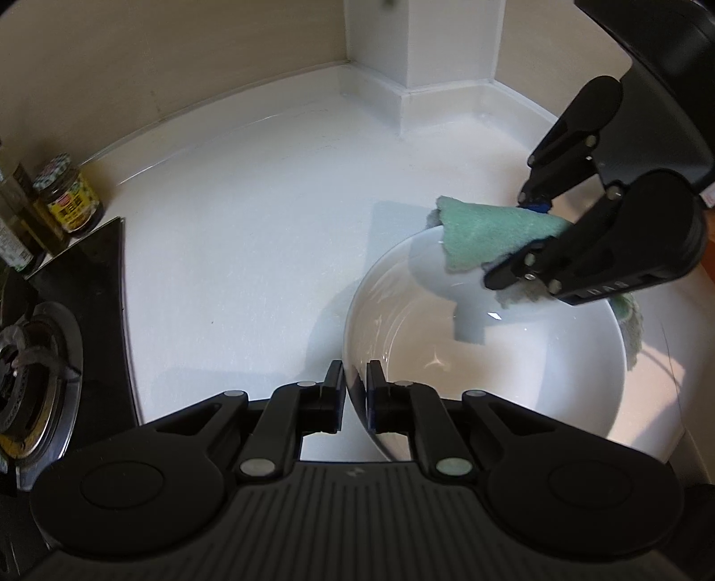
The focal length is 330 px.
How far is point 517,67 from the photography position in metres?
0.321

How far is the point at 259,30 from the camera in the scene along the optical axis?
0.313m

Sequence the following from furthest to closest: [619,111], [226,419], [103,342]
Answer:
1. [103,342]
2. [619,111]
3. [226,419]

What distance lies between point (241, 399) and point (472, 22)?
0.438 metres

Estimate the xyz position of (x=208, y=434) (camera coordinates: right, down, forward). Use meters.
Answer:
(-0.036, 0.033, 0.068)

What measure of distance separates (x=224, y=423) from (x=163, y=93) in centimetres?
43.8

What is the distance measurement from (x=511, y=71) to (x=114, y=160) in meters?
0.543

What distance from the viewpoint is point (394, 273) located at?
0.628 feet

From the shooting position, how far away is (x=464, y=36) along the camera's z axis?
0.297m

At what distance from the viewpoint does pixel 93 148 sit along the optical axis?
309 millimetres

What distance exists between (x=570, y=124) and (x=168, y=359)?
1.051 ft

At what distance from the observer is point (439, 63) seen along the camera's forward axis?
32.1cm

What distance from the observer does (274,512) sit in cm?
4.7

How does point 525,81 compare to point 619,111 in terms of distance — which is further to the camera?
point 525,81

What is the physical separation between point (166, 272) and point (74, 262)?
0.157 meters

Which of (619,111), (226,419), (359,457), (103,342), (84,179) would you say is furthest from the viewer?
(84,179)

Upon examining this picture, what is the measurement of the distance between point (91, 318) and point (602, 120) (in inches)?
16.56

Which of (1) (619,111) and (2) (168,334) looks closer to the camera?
(1) (619,111)

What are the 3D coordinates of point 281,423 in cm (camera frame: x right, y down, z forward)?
(-2.0, 3.2, 7.8)

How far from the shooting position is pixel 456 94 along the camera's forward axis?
360 millimetres

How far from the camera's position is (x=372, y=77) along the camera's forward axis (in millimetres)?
367

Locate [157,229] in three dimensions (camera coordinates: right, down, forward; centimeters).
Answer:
(-21.8, -7.0, 30.8)
